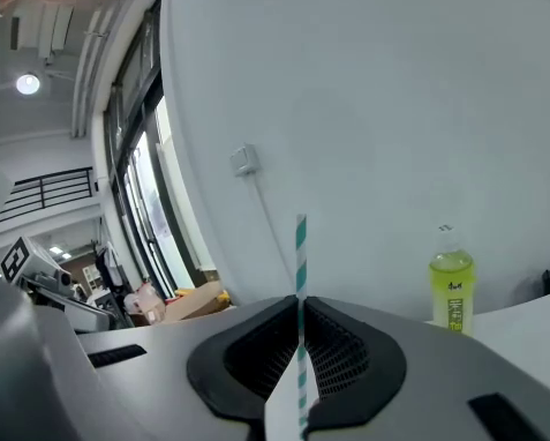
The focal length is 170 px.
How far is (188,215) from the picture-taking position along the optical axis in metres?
1.42

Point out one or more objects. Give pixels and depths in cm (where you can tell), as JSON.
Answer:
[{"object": "green-and-white striped straw", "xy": [302, 260]}, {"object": "bottle", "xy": [452, 291], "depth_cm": 13.8}]

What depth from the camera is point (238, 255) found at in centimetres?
67.4

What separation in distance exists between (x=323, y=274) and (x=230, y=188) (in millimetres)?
424

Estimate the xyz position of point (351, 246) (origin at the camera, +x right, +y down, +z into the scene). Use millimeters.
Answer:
(201, 72, 433)

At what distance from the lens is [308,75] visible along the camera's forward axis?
361 millimetres

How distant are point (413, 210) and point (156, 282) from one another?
318.1 centimetres

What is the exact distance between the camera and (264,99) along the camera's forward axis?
1.473ft

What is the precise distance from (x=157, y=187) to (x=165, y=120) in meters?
0.62

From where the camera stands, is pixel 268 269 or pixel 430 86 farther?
pixel 268 269

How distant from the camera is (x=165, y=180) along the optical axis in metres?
1.48

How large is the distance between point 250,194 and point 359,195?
34.0 cm

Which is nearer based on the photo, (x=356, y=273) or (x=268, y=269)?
(x=356, y=273)

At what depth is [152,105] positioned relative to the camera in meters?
1.43

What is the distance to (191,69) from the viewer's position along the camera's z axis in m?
0.58

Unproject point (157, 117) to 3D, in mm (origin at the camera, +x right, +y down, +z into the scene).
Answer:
(-1220, -1001, 1455)

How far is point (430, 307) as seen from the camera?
1.127ft

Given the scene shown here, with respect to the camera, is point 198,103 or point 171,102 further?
point 171,102
